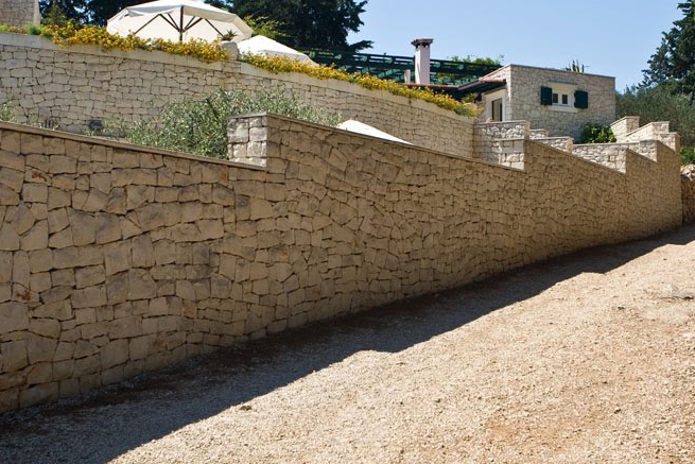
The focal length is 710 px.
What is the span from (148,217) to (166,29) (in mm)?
13069

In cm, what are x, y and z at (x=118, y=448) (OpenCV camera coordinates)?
(-146, 138, 468)

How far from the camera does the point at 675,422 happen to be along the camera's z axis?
4.56 metres

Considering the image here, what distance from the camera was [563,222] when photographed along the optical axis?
13.1m

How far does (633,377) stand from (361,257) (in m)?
3.82

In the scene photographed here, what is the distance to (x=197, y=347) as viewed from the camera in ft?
22.0

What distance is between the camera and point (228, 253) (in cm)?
692

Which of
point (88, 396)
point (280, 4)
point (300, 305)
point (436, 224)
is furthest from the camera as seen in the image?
point (280, 4)

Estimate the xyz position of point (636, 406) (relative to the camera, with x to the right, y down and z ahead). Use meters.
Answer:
(2.00, 1.20, 4.92)

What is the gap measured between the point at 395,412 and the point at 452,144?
46.5 feet

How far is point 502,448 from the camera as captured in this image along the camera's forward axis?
4486 mm

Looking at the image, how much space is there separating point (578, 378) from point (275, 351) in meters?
2.85

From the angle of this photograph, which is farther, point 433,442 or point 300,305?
point 300,305

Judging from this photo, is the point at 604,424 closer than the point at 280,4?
Yes

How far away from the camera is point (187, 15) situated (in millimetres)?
17421

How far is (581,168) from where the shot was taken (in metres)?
13.7

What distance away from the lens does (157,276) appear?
625 centimetres

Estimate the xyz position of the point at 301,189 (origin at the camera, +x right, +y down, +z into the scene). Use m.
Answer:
(-0.49, -0.46, 7.75)

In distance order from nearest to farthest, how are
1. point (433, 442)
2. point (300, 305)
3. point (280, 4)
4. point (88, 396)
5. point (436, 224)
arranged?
point (433, 442), point (88, 396), point (300, 305), point (436, 224), point (280, 4)

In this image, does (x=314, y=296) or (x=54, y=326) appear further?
(x=314, y=296)

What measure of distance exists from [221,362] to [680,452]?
3962 millimetres

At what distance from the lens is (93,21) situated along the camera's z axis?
3325cm

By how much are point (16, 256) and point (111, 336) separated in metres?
1.08
